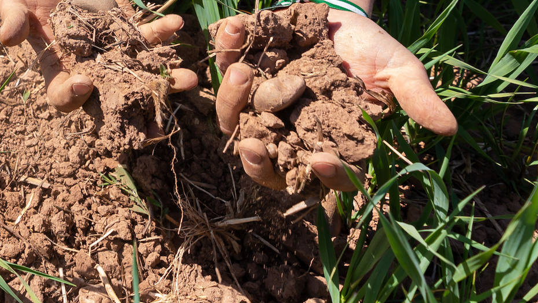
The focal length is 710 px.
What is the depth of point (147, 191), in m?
0.547
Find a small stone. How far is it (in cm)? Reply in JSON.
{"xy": [277, 93], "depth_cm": 46.2}
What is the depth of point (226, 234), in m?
0.539
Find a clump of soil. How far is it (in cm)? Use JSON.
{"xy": [302, 95], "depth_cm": 47.5}
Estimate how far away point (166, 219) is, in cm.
54.5
